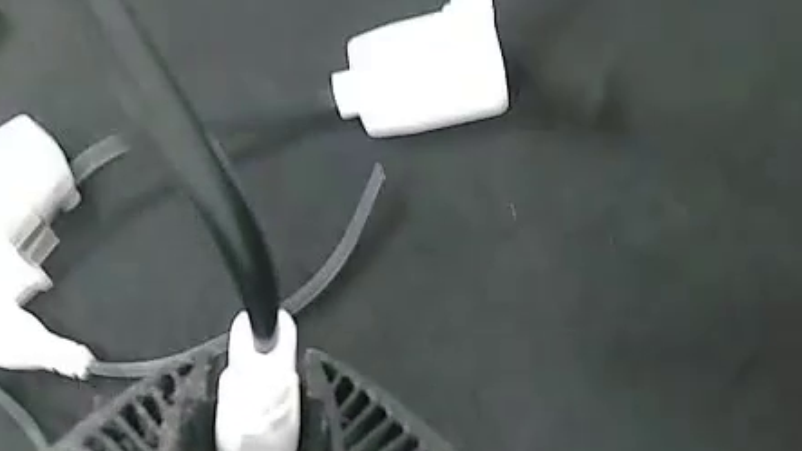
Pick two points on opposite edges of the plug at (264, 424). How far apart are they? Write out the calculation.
Actual size ≈ 1.2 cm
Edge pixels: (214, 424), (299, 424)
Apparent size = 299 - 214 = 85 px
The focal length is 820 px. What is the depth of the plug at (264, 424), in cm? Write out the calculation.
Depth = focal length × actual size / apparent size = 820 × 1.2 / 85 = 11.6 cm
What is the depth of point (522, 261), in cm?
24.0
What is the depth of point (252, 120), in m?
0.280
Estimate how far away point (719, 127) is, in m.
0.235
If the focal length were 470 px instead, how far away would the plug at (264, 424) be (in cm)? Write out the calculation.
Depth = focal length × actual size / apparent size = 470 × 1.2 / 85 = 6.6 cm
